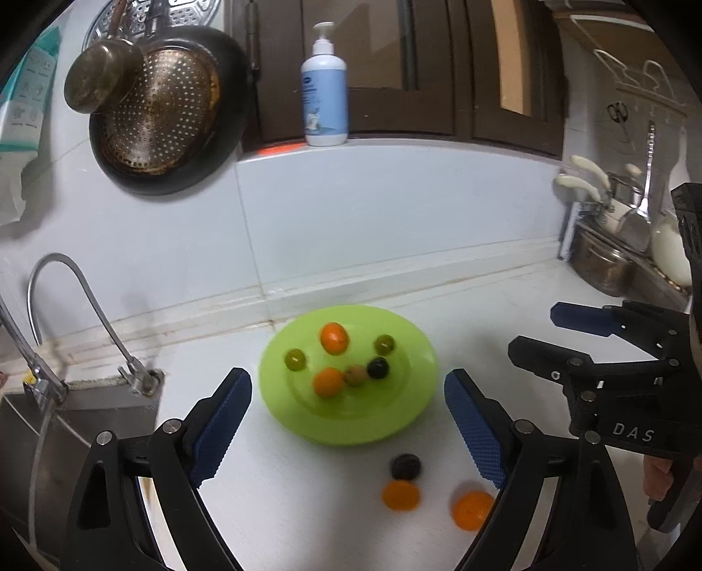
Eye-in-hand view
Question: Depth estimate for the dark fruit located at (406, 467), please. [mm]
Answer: Around 208 mm.

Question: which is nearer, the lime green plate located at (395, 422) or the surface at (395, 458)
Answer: The surface at (395, 458).

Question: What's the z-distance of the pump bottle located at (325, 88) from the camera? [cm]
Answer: Somewhere near 26.4 cm.

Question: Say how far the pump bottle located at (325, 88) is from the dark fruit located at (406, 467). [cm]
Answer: Roughly 42.9 cm in a straight line.

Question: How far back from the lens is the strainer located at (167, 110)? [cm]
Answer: 18.6 cm, roughly.

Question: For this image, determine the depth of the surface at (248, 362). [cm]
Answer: Roughly 35.2 cm.

